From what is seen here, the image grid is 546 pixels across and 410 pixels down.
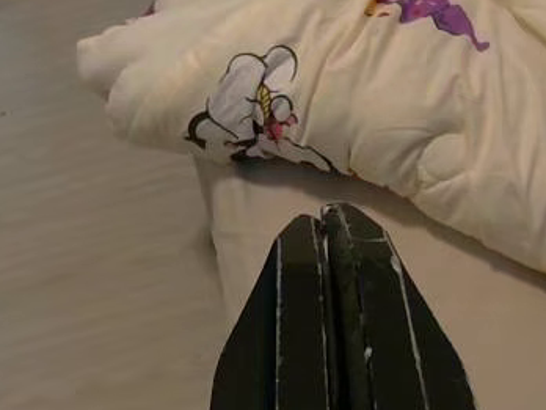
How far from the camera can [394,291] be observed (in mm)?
81

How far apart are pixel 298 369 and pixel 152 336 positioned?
0.894 meters

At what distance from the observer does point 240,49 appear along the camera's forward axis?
49.1 cm

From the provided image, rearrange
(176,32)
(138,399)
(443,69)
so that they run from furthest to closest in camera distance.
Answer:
(138,399) → (176,32) → (443,69)

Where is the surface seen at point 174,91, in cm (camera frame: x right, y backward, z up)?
(-8.0, -52.2, 9.2)

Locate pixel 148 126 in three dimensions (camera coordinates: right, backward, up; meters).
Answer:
(-0.108, -0.555, 0.068)

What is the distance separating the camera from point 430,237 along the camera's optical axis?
0.509 m

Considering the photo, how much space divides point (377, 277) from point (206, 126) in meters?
0.452

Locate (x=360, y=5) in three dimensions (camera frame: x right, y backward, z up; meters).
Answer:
(0.067, -0.485, 0.153)

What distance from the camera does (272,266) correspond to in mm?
89

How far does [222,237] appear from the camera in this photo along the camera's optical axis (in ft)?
1.851

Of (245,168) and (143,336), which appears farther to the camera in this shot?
(143,336)

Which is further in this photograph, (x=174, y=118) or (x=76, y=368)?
(x=76, y=368)

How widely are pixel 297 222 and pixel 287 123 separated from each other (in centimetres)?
38.8

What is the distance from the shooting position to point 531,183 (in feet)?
1.383

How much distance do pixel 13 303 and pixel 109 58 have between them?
1.844 ft

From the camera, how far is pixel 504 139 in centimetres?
43.2

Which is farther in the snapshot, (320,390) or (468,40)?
(468,40)

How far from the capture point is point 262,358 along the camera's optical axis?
7.5cm

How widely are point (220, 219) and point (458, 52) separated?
24.8 cm

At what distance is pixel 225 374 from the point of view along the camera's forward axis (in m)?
0.076

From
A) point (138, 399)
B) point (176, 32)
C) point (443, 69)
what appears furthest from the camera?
point (138, 399)

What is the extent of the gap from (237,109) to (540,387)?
0.291m
